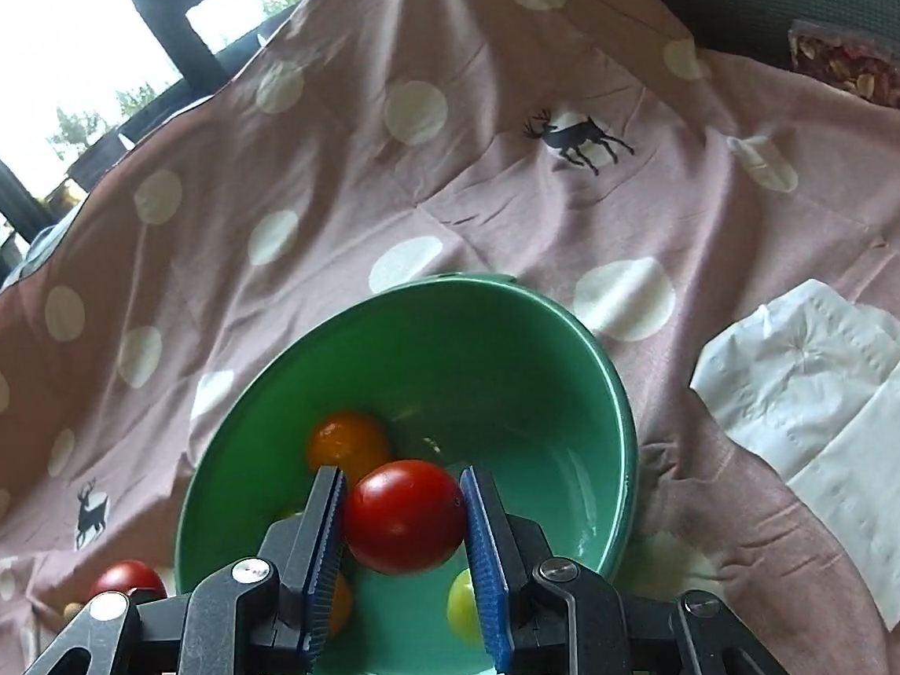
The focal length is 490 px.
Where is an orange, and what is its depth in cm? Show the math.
Location: (350, 442)
Edge pixels: (312, 470), (379, 424)
Span in pixels = √((379 - 312)² + (470 - 424)²) = 81 px
Physical span ≈ 4.4 cm
Distance = focal length · physical span / span in pixels = 490 · 4.4 / 81 = 26.6 cm
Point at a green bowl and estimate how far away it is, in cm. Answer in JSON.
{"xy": [480, 371], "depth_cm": 24.2}
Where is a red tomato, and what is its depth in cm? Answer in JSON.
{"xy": [406, 512], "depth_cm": 10.3}
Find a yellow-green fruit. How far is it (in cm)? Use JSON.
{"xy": [463, 612], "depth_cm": 15.9}
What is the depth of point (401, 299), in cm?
23.7
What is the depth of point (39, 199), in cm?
93.7
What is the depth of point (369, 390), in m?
0.26
